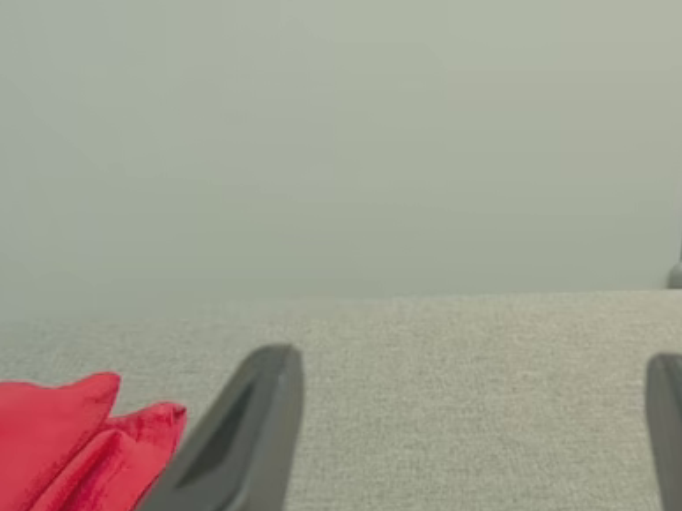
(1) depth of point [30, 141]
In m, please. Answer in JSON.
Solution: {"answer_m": 0.859}
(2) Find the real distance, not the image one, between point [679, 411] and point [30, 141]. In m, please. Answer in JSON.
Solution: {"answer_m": 0.844}
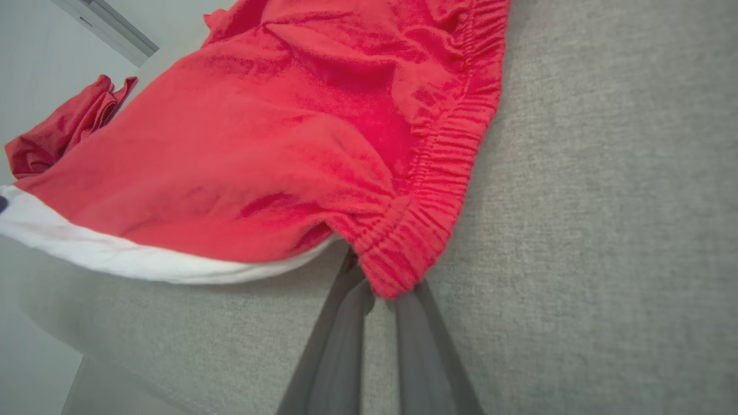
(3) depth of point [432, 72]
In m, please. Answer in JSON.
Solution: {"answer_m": 0.118}
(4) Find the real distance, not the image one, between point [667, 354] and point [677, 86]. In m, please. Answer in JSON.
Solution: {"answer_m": 0.083}
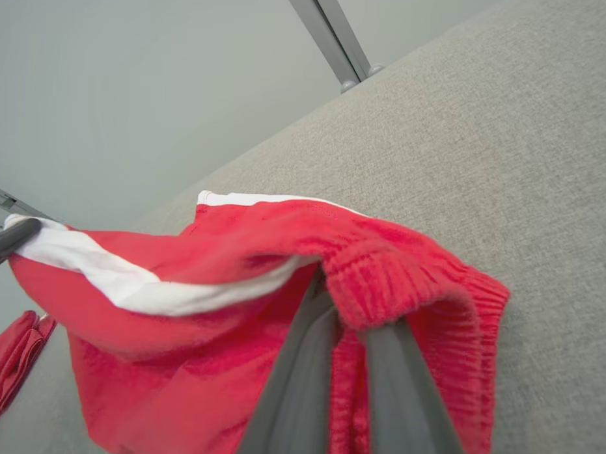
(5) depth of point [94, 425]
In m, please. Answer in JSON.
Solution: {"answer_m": 0.211}
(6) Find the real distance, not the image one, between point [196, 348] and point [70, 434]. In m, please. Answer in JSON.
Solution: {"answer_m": 0.224}
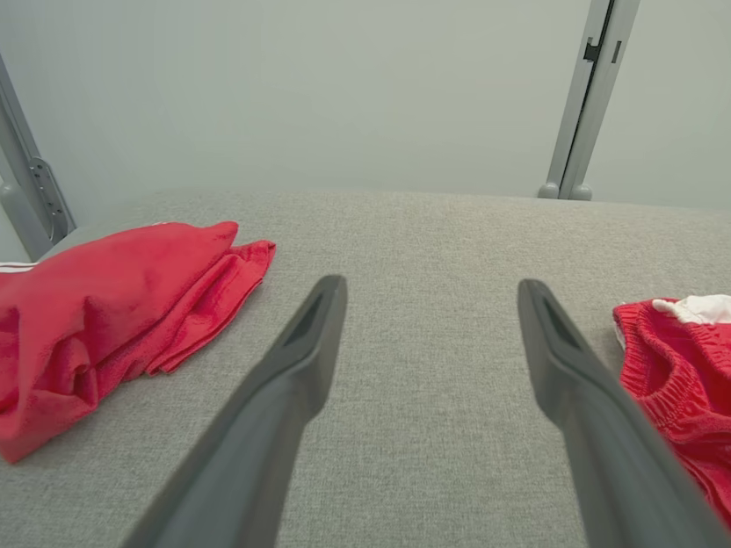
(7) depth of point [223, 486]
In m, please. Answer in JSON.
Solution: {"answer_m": 0.062}
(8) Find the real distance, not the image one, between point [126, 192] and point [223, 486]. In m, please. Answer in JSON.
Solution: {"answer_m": 0.961}
